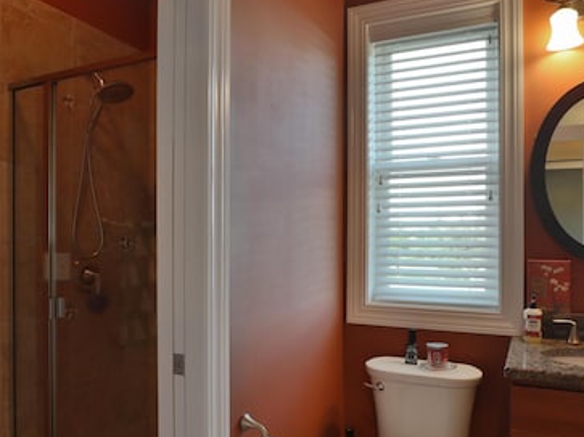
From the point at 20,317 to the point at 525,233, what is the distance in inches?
87.9

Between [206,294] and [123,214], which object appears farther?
[123,214]

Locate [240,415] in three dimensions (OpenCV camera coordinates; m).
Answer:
(-0.16, 0.62, 1.44)

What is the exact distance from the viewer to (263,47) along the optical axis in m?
1.64

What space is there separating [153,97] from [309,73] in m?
0.68

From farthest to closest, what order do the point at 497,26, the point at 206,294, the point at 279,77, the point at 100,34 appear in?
the point at 100,34 → the point at 497,26 → the point at 279,77 → the point at 206,294

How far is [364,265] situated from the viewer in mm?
2211

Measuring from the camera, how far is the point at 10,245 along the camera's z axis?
2.10 m

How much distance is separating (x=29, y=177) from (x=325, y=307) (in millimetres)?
1436

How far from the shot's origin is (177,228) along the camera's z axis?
1.36 m

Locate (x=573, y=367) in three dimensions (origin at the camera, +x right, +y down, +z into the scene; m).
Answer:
(0.89, 0.47, 1.38)

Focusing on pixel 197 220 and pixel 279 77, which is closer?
pixel 197 220

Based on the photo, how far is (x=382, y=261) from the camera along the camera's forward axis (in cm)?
224

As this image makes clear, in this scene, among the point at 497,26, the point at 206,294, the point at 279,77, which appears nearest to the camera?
the point at 206,294

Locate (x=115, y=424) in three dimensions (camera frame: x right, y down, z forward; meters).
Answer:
(-0.84, 0.99, 2.22)

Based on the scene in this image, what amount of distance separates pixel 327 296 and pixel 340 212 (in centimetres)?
42

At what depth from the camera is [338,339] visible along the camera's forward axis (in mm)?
2204

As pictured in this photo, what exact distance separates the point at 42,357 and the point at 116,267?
0.51 metres

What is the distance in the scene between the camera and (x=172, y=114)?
139 cm

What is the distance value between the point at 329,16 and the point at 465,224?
1130mm

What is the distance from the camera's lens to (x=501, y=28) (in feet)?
6.58

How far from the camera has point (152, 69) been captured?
2.08 metres
